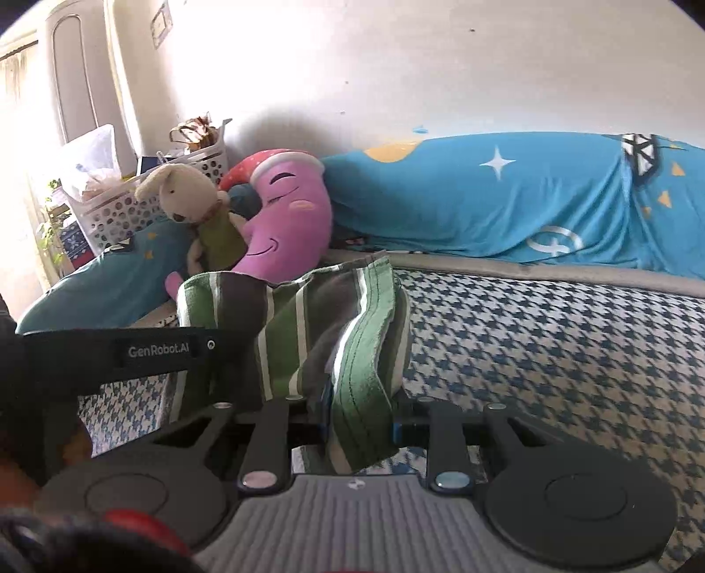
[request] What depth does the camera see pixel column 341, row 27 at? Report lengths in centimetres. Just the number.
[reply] 45.9
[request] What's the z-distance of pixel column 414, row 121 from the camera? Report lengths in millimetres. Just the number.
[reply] 499
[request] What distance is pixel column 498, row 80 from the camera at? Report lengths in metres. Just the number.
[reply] 0.380
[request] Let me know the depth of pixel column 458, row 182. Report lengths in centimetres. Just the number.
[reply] 42.2
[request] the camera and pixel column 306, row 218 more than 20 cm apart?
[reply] Yes
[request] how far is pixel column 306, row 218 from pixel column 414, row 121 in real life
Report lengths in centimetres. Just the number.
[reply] 26.3
